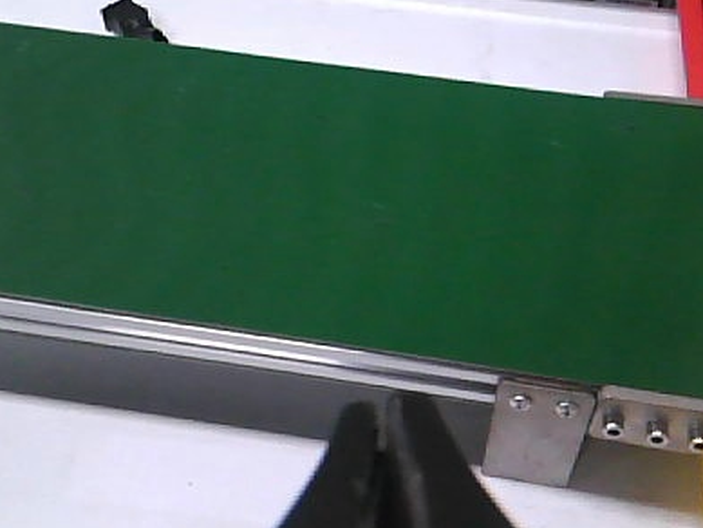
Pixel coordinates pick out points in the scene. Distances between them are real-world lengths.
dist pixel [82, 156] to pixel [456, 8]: 10.8 in
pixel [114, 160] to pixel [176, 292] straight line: 3.0 in
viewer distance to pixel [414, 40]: 20.7 in
